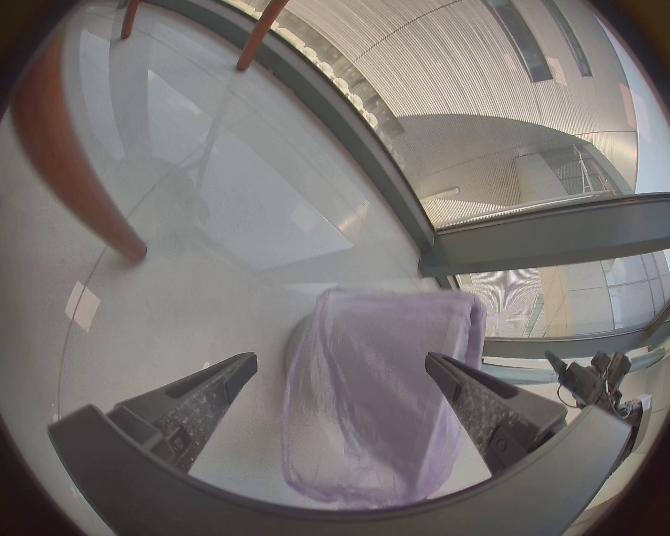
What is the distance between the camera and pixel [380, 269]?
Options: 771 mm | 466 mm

466 mm

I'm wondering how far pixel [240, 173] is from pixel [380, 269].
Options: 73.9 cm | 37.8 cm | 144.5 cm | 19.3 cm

37.8 cm

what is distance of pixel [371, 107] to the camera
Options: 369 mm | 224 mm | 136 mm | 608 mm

369 mm

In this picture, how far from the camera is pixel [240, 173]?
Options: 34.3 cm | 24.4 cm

24.4 cm

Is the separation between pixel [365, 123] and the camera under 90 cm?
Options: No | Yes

Yes

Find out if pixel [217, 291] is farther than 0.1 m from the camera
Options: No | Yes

Yes

